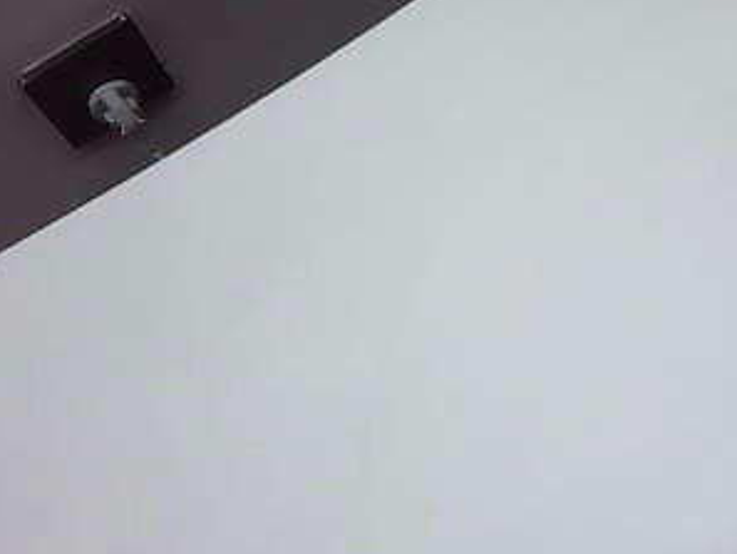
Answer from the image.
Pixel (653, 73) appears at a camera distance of 37 cm.
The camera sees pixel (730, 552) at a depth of 30 cm.
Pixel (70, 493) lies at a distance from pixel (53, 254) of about 8 cm.
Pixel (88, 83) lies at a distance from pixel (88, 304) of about 48 cm.
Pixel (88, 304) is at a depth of 38 cm.
